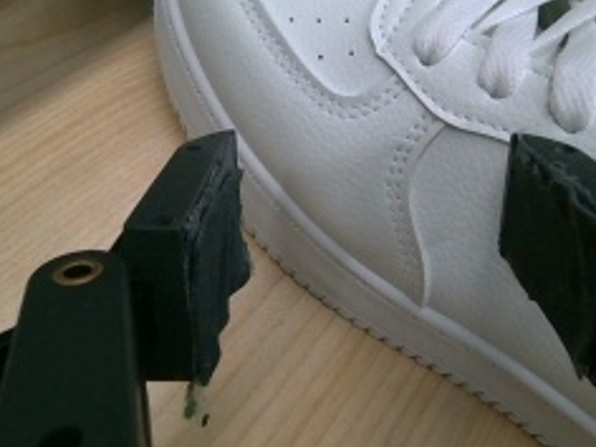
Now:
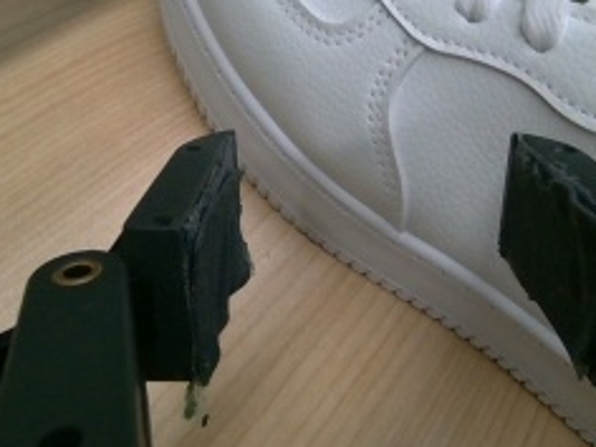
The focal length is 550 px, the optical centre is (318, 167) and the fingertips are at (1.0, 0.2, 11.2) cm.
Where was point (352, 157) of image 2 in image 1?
[370, 235]
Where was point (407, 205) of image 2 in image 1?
[429, 283]
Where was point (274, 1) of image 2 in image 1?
[282, 70]
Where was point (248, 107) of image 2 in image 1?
[257, 175]
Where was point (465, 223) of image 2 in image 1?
[488, 301]
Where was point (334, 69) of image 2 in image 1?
[349, 144]
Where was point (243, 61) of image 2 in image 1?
[251, 129]
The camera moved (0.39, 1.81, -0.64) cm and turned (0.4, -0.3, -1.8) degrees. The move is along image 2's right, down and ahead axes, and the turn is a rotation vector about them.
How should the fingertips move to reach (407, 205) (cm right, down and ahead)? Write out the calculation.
Match in image 1: (429, 283)
Lens distortion: small
With the camera's turn undone = (429, 283) rotated by (-0.4, 0.3, 1.8) degrees = (428, 291)
Parallax in y = 291 - 205 = 86 px
Pixels from centre = 291 - 167 = 124 px
Depth = (focal length * move down - pixels from centre * move ahead) / parallax = (550 * 1.81 - 124 * (-0.64)) / 86 = (995.5 - (-79.36)) / 86 = 1074.86 / 86 = 12.5 cm
Right of the camera = (x - centre x) * depth / focal length = (407 - 318) * 12.5 / 550 = 2.0 cm
Down from the camera = (y - centre y) * depth / focal length = (205 - 167) * 12.5 / 550 = 0.9 cm
From the fingertips = (right, down, depth) - fingertips = (2.0, 0.9, 12.5) - (1.0, 0.2, 11.2) = (1.0, 0.7, 1.3) cm
Between the fingers? maybe
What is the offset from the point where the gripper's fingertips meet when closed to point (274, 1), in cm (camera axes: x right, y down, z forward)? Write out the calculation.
Match in image 1: (282, 70)
Lens distortion: small
With the camera's turn undone = (282, 70) rotated by (-0.4, 0.3, 1.8) degrees = (288, 73)
Parallax in y = 73 - 1 = 72 px
Pixels from centre = 73 - 167 = -94 px
Depth = (focal length * move down - pixels from centre * move ahead) / parallax = (550 * 1.81 - (-94) * (-0.64)) / 72 = (995.5 - 60.16) / 72 = 935.34 / 72 = 13.0 cm
Right of the camera = (x - centre x) * depth / focal length = (274 - 318) * 13.0 / 550 = -1.0 cm
Down from the camera = (y - centre y) * depth / focal length = (1 - 167) * 13.0 / 550 = -3.9 cm
From the fingertips = (right, down, depth) - fingertips = (-1.0, -3.9, 13.0) - (1.0, 0.2, 11.2) = (-2.0, -4.1, 1.8) cm
Between the fingers? no
